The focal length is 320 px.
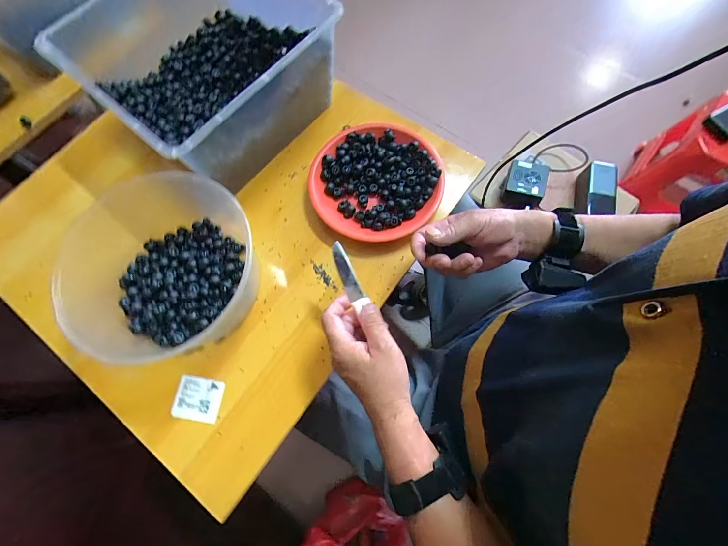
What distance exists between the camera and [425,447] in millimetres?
308

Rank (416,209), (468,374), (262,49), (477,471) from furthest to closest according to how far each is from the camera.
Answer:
(262,49) > (416,209) > (468,374) > (477,471)

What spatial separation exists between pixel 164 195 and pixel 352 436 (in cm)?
43.0

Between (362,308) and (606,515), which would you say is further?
(362,308)

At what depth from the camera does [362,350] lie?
33.4cm

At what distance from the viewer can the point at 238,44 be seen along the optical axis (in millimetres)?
518

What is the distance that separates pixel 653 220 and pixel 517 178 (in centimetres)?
29.1

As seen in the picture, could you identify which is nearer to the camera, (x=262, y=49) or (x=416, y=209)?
(x=416, y=209)

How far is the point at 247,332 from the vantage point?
0.443 meters

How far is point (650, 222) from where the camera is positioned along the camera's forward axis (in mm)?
380

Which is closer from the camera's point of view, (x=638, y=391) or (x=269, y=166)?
(x=638, y=391)

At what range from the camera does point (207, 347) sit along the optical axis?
0.438 meters

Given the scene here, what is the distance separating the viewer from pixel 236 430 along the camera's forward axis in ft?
1.330

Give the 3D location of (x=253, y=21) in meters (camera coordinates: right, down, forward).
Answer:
(-0.171, -0.387, 0.498)

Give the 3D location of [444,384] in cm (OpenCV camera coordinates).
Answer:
(11.4, 15.8, 45.8)

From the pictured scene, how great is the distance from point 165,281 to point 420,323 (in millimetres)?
636

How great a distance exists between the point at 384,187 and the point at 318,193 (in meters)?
0.097

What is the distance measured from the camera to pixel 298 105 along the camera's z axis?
0.489 m

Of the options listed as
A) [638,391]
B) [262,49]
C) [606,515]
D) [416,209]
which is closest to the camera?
[606,515]

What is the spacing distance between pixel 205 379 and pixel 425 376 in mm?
323

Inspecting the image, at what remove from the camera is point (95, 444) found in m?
0.535

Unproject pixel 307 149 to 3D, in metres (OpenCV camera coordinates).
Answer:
(-0.091, -0.198, 0.518)

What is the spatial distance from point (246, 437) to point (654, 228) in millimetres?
547
